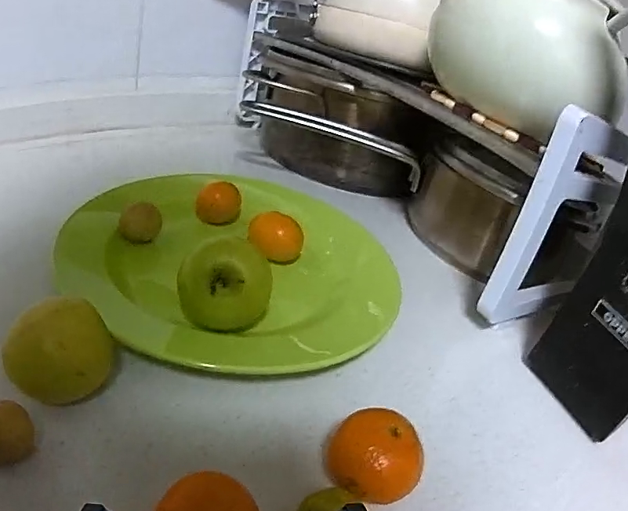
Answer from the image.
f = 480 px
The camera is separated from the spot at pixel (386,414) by 198 mm.
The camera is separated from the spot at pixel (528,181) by 346 mm.
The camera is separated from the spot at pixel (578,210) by 345 mm.
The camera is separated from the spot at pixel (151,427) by 199 mm.
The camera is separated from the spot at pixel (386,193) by 496 mm.
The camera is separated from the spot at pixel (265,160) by 513 mm.
